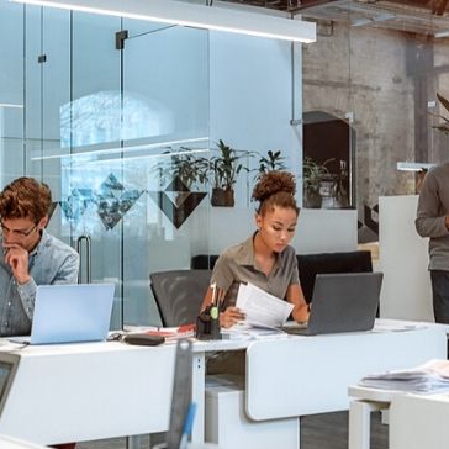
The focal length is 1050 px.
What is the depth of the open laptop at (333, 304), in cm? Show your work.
Opposite edges: (284, 328), (374, 325)
Physical size ≈ 34.3 cm
Apparent size = √((374 - 284)² + (328 - 325)²) = 90 px
Depth = focal length × physical size / apparent size = 1050 × 34.3 / 90 = 400.2 cm
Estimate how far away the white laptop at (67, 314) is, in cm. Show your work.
Opposite edges: (32, 313), (112, 313)
Physical size ≈ 28.3 cm
Apparent size = 112 - 32 = 80 px
Depth = focal length × physical size / apparent size = 1050 × 28.3 / 80 = 371.4 cm
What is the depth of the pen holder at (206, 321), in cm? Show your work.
Opposite edges: (208, 306), (208, 340)
Physical size ≈ 12.8 cm
Apparent size = 340 - 306 = 34 px
Depth = focal length × physical size / apparent size = 1050 × 12.8 / 34 = 395.3 cm
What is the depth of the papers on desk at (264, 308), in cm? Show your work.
Opposite edges: (236, 297), (286, 322)
Physical size ≈ 22.1 cm
Apparent size = √((286 - 236)² + (322 - 297)²) = 56 px
Depth = focal length × physical size / apparent size = 1050 × 22.1 / 56 = 414.4 cm
